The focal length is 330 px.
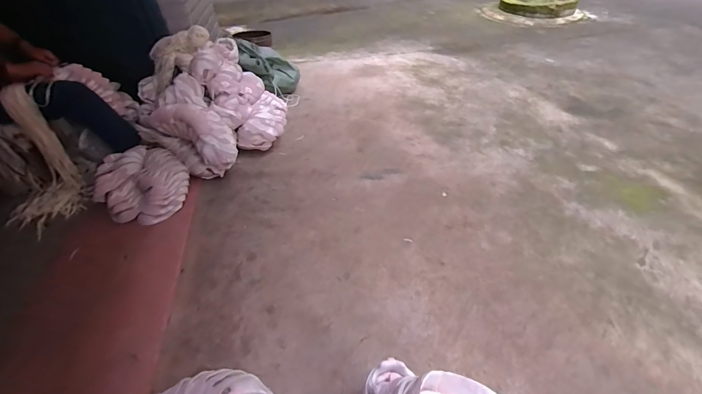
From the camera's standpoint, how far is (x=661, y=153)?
1808 millimetres

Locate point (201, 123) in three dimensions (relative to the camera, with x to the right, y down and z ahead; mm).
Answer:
(-634, -311, 1401)

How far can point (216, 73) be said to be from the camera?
65.35 inches

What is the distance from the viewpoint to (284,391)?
893 mm

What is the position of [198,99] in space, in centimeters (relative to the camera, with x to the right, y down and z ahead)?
(-74.9, -47.6, 161.9)

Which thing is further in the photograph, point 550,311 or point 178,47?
point 178,47

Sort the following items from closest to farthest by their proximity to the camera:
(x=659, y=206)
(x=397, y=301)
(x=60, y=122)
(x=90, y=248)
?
1. (x=397, y=301)
2. (x=90, y=248)
3. (x=659, y=206)
4. (x=60, y=122)

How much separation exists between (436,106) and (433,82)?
1.711ft

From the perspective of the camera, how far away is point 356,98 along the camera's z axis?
7.825 ft

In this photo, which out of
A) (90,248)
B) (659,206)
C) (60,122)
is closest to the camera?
(90,248)

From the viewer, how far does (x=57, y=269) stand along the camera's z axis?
120.3 cm

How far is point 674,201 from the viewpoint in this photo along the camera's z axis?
1480 millimetres

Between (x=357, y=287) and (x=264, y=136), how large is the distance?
1003 mm

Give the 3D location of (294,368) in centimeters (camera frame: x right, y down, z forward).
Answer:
(-16.0, 48.7, 93.9)

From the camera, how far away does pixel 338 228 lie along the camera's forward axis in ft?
4.433

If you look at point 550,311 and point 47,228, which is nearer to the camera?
point 550,311

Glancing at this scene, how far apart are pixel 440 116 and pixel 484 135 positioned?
313mm

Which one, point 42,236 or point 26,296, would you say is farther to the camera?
point 42,236

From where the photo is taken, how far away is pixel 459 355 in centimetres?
95.1

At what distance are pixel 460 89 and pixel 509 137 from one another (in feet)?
2.507

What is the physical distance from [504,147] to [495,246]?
76.9cm

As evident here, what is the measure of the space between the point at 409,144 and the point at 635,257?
3.581 ft

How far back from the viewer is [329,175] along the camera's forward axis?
1.584 m
